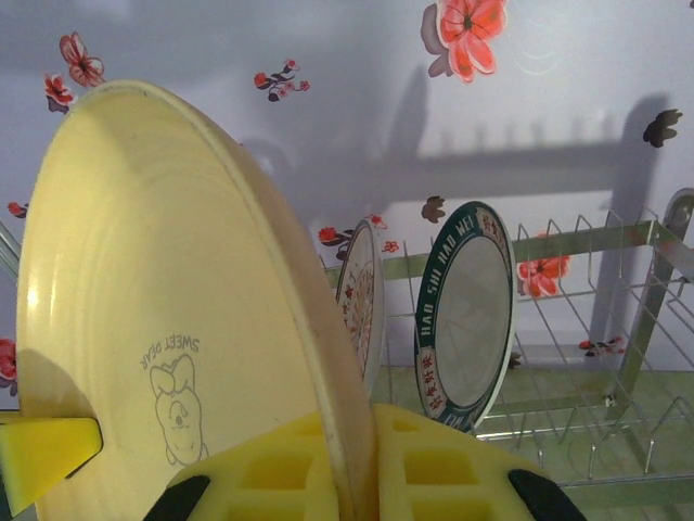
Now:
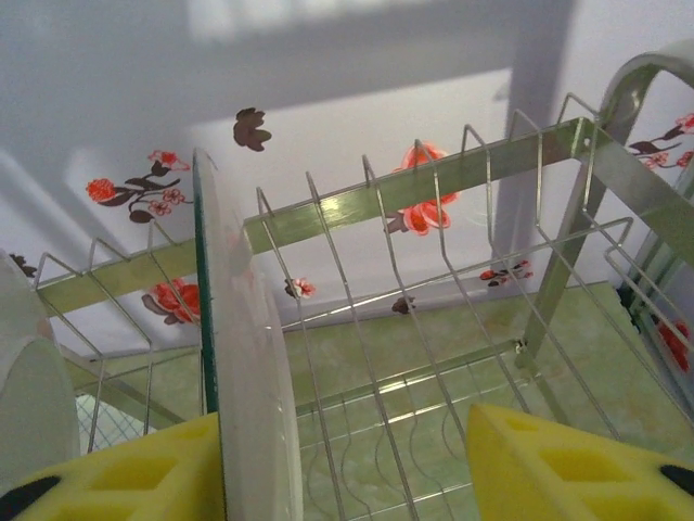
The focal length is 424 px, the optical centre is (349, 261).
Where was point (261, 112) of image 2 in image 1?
[443, 199]
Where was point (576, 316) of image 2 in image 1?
[665, 394]
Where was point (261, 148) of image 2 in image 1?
[437, 221]
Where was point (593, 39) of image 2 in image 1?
[672, 178]
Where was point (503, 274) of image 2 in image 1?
[599, 346]
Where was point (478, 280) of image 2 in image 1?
[577, 348]
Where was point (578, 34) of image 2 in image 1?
[660, 173]
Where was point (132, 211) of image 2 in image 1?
[340, 251]
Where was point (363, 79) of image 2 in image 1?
[512, 187]
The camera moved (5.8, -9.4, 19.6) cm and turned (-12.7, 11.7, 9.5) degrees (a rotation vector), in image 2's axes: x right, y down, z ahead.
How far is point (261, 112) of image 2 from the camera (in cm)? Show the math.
In image 1: (443, 199)
Lens distortion: small
With the camera's turn undone = (443, 199) rotated by (12.7, -11.7, -9.5) degrees = (338, 92)
Disparity in x = 338 - 261 = 77 px
Pixels from centre = 338 - 349 = -11 px
Depth = (focal length * move right - pixels from centre * move ahead) / disparity = (424 * 5.8 - (-11) * 19.6) / 77 = (2459.2 - (-215.6)) / 77 = 2674.8 / 77 = 34.7 cm
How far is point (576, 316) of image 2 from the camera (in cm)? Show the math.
In image 1: (665, 394)
Lens distortion: small
With the camera's turn undone = (665, 394) rotated by (12.7, -11.7, -9.5) degrees = (548, 248)
Disparity in y = 248 - 316 = -68 px
Pixels from centre = 248 - 261 = -13 px
Depth = (focal length * move down - pixels from centre * move ahead) / disparity = (424 * (-9.4) - (-13) * 19.6) / (-68) = (-3985.6 - (-254.8)) / (-68) = -3730.8 / (-68) = 54.9 cm
